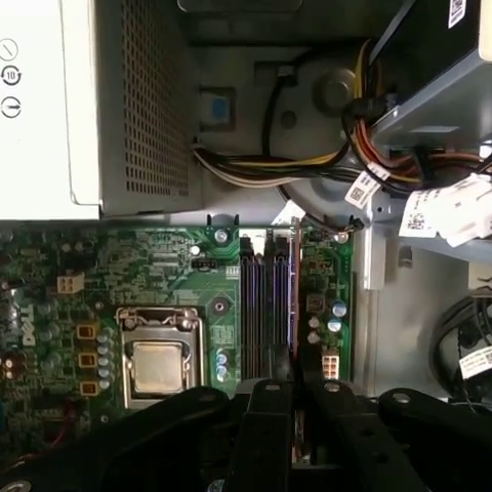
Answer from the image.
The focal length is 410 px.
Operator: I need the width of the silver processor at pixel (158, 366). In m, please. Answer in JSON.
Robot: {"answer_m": 0.03}
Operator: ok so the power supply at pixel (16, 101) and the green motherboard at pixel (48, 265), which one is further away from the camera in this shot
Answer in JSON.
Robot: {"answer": "green motherboard"}
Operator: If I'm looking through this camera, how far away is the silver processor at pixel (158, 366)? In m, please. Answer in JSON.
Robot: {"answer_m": 0.25}
